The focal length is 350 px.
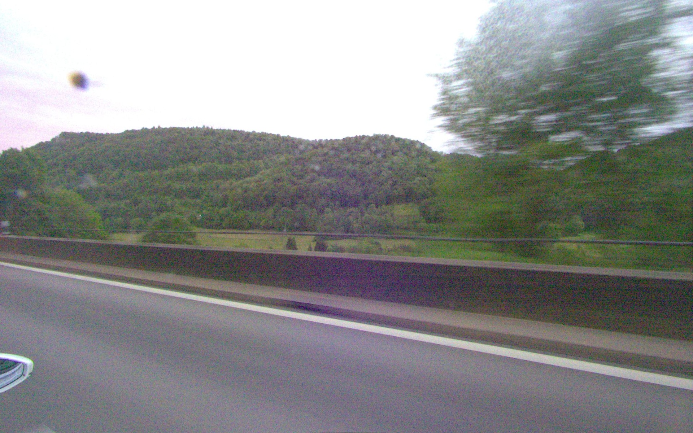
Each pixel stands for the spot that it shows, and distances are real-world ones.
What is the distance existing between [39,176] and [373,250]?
92289mm

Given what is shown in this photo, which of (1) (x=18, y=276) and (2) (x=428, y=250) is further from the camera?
(2) (x=428, y=250)

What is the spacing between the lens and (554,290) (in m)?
4.79

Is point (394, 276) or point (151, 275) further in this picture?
point (151, 275)

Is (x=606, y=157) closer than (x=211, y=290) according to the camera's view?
No

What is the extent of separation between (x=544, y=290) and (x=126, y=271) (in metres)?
10.2

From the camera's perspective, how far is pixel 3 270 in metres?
11.2

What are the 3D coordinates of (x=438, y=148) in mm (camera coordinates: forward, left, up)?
(26962, -6973, 5448)

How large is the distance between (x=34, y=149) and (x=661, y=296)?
330 ft

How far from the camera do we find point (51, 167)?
3049 inches

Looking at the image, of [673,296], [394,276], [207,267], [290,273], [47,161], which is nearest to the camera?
[673,296]

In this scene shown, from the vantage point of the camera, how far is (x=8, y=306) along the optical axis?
6.48 metres

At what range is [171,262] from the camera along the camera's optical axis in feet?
31.0

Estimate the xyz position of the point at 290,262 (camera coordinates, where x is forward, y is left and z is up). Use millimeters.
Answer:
(7217, 1145, -773)

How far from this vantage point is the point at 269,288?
23.9 feet

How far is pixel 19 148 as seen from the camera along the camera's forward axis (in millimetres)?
73794

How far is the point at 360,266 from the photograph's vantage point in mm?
6358

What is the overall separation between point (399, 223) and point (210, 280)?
8.55 m

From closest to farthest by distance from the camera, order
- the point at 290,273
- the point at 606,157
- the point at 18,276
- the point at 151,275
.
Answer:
the point at 290,273
the point at 151,275
the point at 18,276
the point at 606,157

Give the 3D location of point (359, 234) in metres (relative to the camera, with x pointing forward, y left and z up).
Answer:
(6.60, -0.23, -0.20)

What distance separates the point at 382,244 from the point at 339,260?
86 centimetres

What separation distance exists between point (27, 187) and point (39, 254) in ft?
283

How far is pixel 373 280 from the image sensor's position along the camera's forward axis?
6228 mm
